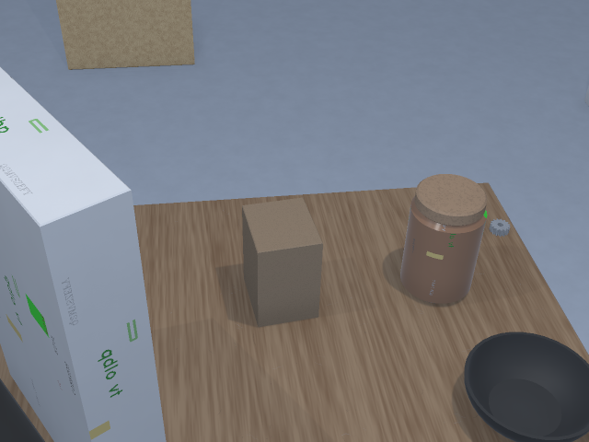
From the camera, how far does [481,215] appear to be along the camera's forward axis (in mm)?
716

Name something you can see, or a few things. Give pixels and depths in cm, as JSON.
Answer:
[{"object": "jar", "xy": [444, 238], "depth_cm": 71.3}, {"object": "gear", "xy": [499, 227], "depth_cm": 86.1}]

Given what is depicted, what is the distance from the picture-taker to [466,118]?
8.413ft

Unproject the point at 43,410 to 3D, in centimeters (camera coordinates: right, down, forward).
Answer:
(-20.5, 15.4, 61.2)

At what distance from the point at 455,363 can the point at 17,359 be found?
392mm

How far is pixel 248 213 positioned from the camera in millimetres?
725

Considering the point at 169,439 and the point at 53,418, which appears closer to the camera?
the point at 53,418

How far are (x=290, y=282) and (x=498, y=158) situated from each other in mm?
1799

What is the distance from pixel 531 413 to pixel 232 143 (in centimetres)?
184.0

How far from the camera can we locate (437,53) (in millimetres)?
2948

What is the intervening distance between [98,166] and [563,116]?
242.1 cm

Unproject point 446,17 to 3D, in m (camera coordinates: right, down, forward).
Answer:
(0.654, -0.871, 3.222)

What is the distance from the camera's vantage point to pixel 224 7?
325.0 centimetres

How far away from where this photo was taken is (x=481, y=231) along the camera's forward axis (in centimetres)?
72.7

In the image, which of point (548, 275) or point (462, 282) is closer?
point (462, 282)

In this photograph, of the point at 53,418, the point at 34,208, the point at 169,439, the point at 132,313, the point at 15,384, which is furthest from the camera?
the point at 15,384

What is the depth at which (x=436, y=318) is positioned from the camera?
75.8 centimetres

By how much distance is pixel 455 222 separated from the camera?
70.4 cm
